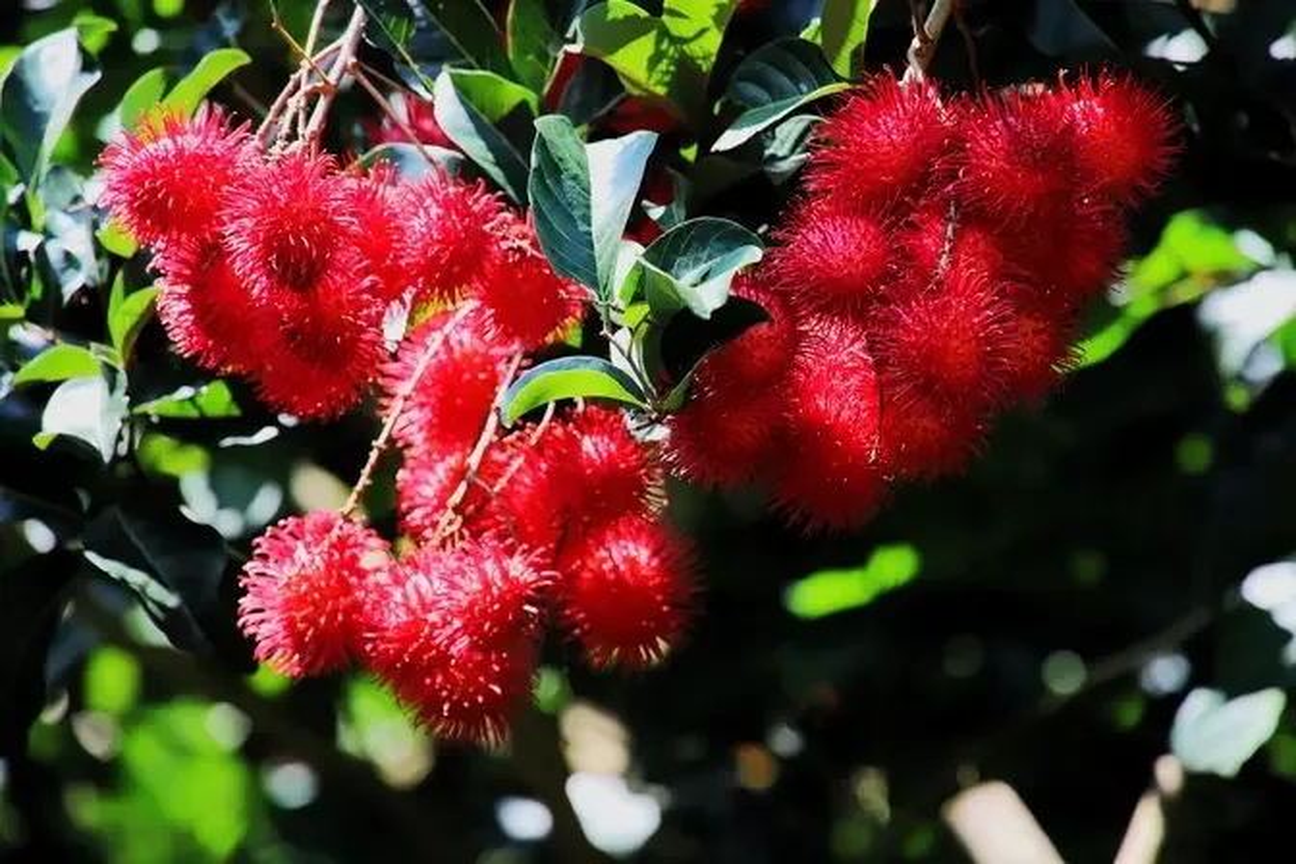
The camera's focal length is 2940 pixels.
Question: Q: distance between the cluster of rambutan at pixel [444, 386] and the glossy leaf at pixel [569, 386]? No need to be exact.
Answer: 13 centimeters

Question: Can you estimate how far the green leaf at pixel [585, 197] is from the spot at pixel [955, 261]? No need to be exact.
Answer: 11 centimeters

Question: Can you estimate how far the hairy red fruit at pixel [830, 431] is from the twig at pixel [400, 409]? No need to be exact.
Answer: 15 centimeters

Question: What's the camera's distance to the glossy leaf at pixel [569, 386]? No need to be exact.
Answer: 84 centimeters

Question: How much distance lies between the spot at pixel [1262, 683] and the spot at pixel [18, 672], point to point? No need to be exact.
Answer: 47 centimeters

Question: 46 centimeters — is the twig at pixel [400, 409] closer than that to the camera?
Answer: No

